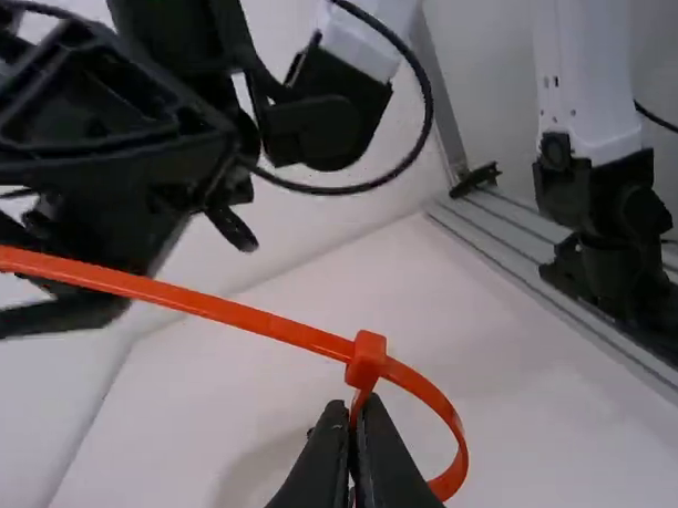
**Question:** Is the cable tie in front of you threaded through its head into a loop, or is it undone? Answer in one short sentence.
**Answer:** The cable tie is threaded through its head into a loop.

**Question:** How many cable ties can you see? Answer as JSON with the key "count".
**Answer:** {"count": 1}

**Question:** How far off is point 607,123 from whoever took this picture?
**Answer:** 12.7 inches

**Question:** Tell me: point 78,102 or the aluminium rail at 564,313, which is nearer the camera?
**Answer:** Point 78,102

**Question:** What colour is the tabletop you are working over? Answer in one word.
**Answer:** White

